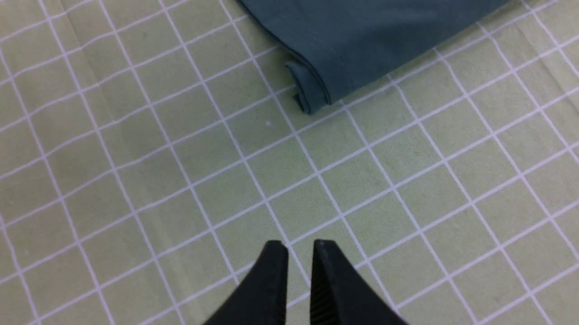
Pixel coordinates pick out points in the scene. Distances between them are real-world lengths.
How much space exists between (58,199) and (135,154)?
0.226ft

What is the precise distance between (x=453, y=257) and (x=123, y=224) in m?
0.259

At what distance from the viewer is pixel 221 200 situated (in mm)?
328

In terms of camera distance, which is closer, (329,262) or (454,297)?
(329,262)

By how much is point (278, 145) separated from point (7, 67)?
24.6 centimetres

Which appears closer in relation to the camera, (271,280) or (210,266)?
(271,280)

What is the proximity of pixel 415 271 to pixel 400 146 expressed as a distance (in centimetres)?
10.1

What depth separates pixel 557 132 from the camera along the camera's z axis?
1.114 ft

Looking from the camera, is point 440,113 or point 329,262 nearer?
point 329,262

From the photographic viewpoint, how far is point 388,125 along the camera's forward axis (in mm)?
342

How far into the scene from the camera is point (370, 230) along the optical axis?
1.058 ft

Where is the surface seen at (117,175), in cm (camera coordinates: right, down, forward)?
(-14.1, 0.6, 33.2)

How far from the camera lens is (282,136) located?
34.0 centimetres

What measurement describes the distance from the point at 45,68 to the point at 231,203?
203 mm

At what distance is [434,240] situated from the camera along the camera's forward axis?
32.1cm

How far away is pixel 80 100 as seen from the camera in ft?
1.140

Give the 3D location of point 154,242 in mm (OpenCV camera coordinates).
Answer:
(-107, 59, 319)

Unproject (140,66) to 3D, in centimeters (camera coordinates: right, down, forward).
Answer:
(-13.1, -8.8, 35.5)

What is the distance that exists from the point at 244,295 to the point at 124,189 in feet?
0.901

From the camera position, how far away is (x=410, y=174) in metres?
0.333

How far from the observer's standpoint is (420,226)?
32.4cm
